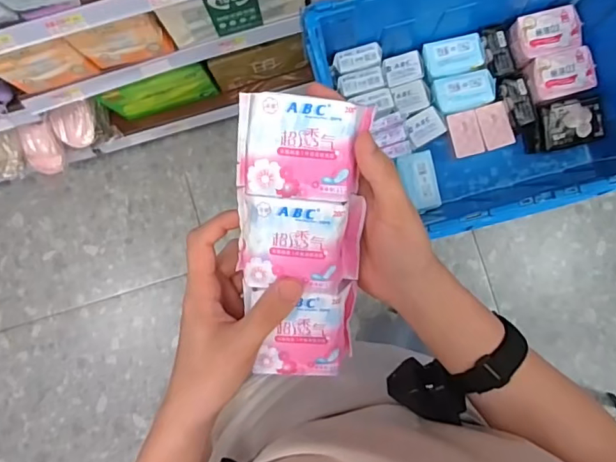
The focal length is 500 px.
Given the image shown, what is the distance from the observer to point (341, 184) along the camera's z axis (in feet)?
1.094

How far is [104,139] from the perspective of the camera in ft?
4.431

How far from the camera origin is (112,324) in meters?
1.605

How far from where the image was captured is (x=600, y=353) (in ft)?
4.945

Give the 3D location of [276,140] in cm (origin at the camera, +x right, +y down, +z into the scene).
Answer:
(-2.0, -5.8, 32.2)

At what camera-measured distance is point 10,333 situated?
163.7 cm

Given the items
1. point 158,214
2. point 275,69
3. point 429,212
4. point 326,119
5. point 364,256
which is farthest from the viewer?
point 158,214

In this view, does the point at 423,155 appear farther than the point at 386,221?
Yes

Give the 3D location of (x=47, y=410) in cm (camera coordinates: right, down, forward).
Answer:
(-80.9, 55.8, 160.6)

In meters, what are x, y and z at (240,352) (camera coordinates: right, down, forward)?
(-0.045, 0.083, 0.348)

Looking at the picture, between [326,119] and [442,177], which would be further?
[442,177]

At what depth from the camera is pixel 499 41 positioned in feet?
3.340

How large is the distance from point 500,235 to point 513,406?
3.967 ft

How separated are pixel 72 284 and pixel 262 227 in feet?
4.855

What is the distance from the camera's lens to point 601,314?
1.507m

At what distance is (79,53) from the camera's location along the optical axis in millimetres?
993

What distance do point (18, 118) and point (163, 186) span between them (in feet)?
1.504

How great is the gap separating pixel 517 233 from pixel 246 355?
1.362 meters

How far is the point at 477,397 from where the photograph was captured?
1.357 ft

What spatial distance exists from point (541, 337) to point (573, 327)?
9.9 cm

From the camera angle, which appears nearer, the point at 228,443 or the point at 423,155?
the point at 228,443

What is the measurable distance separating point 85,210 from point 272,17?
3.030ft

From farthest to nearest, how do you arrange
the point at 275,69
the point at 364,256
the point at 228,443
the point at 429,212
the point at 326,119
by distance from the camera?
the point at 275,69, the point at 429,212, the point at 228,443, the point at 364,256, the point at 326,119
